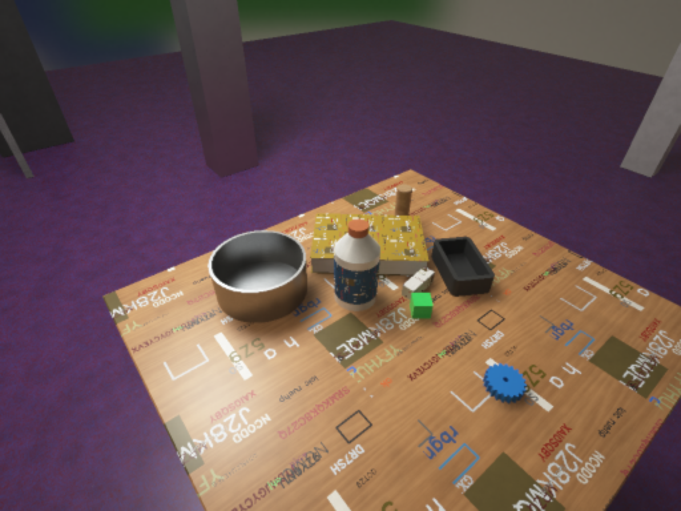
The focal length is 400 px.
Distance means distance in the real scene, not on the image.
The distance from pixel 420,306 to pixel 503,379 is 5.9 in.
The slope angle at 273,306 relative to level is 89°.
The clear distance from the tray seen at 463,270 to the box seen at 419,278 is 0.7 in.
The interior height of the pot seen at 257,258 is 2.5 in.
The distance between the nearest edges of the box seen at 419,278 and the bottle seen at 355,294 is 1.6 in.
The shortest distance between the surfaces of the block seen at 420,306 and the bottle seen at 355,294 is 2.1 in.
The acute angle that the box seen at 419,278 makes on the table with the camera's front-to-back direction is 42°.
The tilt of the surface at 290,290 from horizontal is 90°.
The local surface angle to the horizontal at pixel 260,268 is 2°.
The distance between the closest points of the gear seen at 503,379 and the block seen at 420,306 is 4.5 in.
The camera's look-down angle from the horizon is 39°.
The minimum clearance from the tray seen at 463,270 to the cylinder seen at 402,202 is 4.4 in.
